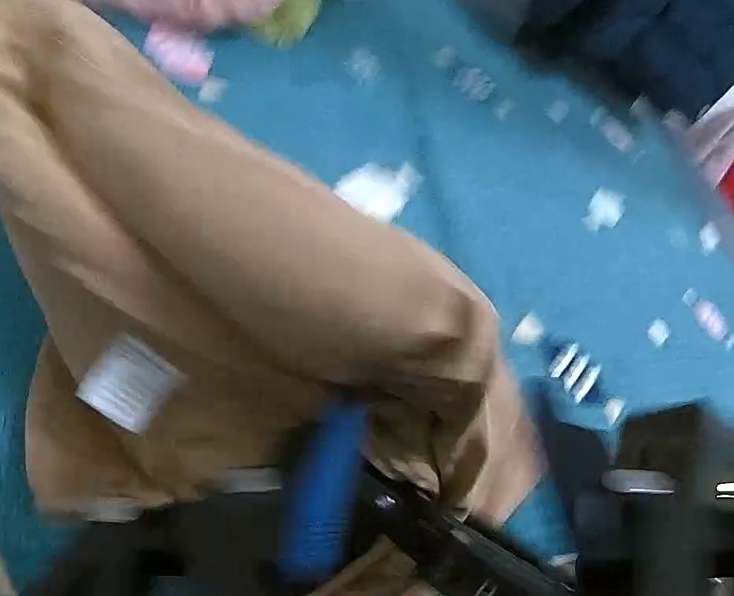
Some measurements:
Operator: Is the gap between the camera and the spot at pixel (606, 164) smaller than 40 centimeters?
1) Yes
2) No
Robot: 2)
Operator: Give the depth of the spot at pixel (667, 13) relative to the camera.
1) 77 centimeters
2) 53 centimeters
Robot: 1)
Operator: Compute the depth of the spot at pixel (357, 51) in camera coordinates.
1) 65 centimeters
2) 29 centimeters
3) 43 centimeters
4) 19 centimeters
Robot: 1)
Operator: Need depth of the spot at pixel (491, 30) from the camera.
1) 208 centimeters
2) 417 centimeters
3) 103 centimeters
Robot: 3)
Operator: depth of the spot at pixel (698, 107)
1) 95 centimeters
2) 60 centimeters
Robot: 1)
Operator: Depth estimate for the spot at pixel (618, 111), please.
1) 243 centimeters
2) 121 centimeters
Robot: 2)
